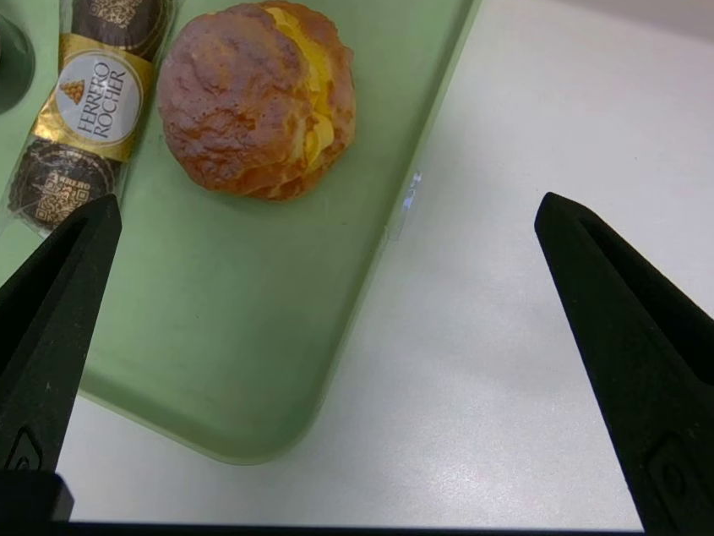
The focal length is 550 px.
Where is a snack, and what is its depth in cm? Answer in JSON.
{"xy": [258, 99], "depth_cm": 18.3}
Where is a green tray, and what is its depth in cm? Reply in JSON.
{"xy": [238, 279], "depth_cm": 23.8}
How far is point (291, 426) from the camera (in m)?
0.232
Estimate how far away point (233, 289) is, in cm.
23.8
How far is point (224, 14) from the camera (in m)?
0.195
